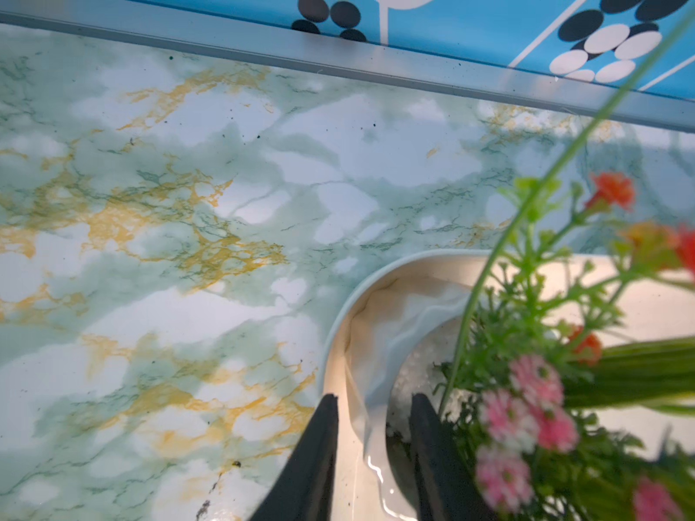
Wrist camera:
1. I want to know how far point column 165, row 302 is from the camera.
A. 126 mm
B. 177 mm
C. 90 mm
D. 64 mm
B
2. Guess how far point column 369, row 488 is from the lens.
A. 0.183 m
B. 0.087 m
A
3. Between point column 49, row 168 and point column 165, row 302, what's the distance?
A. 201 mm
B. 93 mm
B
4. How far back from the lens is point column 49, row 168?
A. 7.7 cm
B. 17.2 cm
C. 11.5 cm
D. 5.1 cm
B
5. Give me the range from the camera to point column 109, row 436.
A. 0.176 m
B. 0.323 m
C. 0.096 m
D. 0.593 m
A
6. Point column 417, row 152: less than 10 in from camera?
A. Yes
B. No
A
